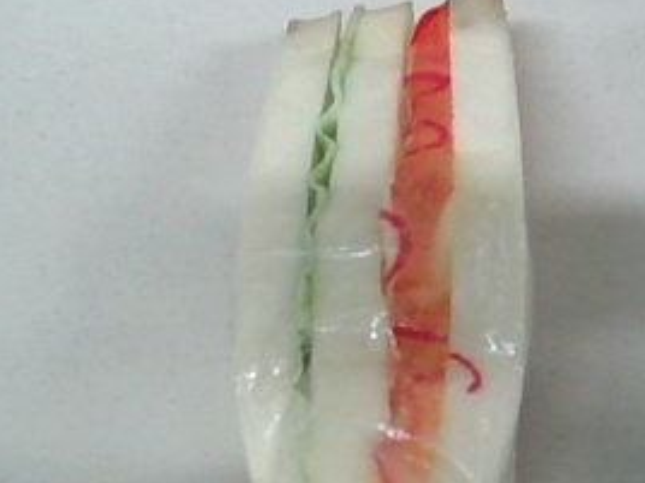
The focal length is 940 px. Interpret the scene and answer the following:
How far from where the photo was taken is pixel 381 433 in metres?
0.137

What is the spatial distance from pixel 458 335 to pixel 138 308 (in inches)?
4.82

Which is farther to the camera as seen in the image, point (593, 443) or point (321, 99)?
point (593, 443)

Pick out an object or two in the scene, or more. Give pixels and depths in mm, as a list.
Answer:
- sandwich [383, 378]: 141 mm

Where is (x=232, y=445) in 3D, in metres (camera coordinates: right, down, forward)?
(-0.023, 0.054, 0.249)

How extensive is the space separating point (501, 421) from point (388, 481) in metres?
0.019

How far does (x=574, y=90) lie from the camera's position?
21.9 centimetres

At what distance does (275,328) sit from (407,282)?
0.073 feet

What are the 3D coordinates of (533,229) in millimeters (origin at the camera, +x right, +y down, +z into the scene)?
(52, -3, 227)

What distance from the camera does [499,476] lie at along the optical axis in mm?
135

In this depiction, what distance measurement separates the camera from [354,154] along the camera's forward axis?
0.550ft

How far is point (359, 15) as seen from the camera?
0.639 feet

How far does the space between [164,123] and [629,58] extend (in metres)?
0.113

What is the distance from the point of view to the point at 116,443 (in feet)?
0.831

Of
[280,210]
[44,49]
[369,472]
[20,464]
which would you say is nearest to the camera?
[369,472]

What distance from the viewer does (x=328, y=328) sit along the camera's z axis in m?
0.147

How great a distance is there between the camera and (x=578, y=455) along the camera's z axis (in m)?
0.237

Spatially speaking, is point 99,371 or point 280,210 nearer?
point 280,210
